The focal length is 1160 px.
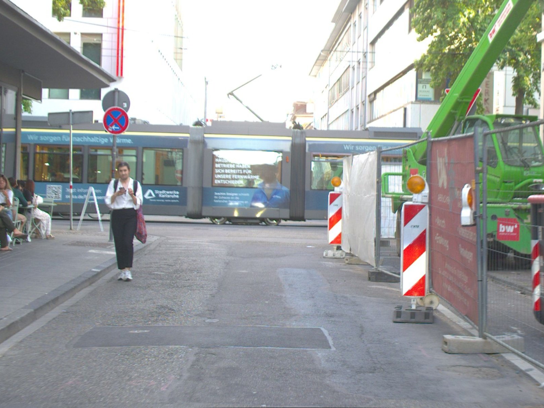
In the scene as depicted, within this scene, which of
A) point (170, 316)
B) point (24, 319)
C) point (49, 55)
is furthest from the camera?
point (49, 55)

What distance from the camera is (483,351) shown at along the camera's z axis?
10179mm

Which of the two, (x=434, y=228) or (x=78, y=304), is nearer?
(x=434, y=228)

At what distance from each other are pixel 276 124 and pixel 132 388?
103ft

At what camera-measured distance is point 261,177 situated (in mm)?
38941

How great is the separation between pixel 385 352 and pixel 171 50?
153 ft

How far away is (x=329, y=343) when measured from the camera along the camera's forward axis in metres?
10.7

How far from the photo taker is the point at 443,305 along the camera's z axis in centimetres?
1370

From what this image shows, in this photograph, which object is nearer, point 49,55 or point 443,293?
point 443,293

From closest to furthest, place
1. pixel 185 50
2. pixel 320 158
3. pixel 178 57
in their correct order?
pixel 320 158 → pixel 178 57 → pixel 185 50

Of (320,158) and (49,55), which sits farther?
(320,158)

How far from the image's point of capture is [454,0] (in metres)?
43.9

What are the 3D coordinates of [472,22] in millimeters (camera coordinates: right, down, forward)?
(7307, -6587, 42351)

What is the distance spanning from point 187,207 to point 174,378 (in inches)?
1195

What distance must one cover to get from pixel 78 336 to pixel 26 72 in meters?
13.8

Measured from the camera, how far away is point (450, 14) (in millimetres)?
42182

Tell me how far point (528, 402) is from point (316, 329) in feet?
12.0

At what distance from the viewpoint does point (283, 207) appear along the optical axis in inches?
1537

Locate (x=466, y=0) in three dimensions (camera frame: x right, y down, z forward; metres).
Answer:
(7.18, -7.48, 42.95)

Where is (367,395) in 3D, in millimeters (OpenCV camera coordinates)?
(688, 1372, 8404)

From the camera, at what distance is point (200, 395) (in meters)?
8.07

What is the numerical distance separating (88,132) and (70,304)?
25.6 m

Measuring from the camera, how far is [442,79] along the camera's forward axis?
165ft
